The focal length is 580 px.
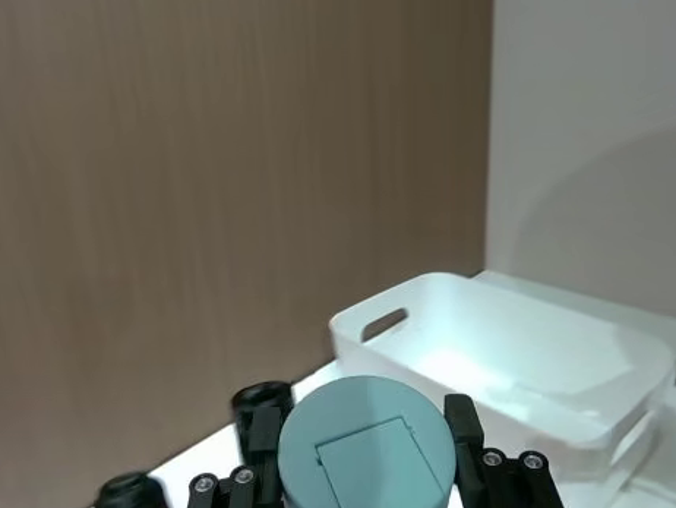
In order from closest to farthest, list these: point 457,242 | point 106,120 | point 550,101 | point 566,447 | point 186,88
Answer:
point 566,447 → point 106,120 → point 186,88 → point 550,101 → point 457,242

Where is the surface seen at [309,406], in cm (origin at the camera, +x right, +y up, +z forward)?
(-0.9, -4.6, 17.5)

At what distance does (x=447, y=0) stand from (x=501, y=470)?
0.74m

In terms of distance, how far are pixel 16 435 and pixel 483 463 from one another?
0.46 metres

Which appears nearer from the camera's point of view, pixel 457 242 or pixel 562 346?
pixel 562 346

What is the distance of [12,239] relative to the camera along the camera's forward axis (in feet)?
1.46

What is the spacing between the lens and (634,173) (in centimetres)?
78.5

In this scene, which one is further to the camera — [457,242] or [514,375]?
[457,242]

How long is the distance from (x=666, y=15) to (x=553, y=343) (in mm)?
437

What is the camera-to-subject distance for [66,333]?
49.5cm

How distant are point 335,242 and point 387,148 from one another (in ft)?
0.47

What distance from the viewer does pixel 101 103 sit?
1.550ft

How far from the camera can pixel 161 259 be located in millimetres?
547

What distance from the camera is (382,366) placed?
0.56 meters

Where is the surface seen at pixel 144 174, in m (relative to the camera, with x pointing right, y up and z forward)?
(-0.173, 0.071, 0.514)

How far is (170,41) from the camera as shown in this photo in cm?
50.4

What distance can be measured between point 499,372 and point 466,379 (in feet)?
0.13

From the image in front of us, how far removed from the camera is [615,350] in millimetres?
576

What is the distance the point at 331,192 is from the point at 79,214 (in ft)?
0.99

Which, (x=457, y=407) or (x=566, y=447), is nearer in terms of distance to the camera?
(x=457, y=407)

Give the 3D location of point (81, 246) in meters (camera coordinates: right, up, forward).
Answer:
(-0.217, 0.006, 0.487)

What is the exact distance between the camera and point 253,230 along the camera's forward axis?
62.0 centimetres

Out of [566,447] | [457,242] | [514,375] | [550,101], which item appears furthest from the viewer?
[457,242]
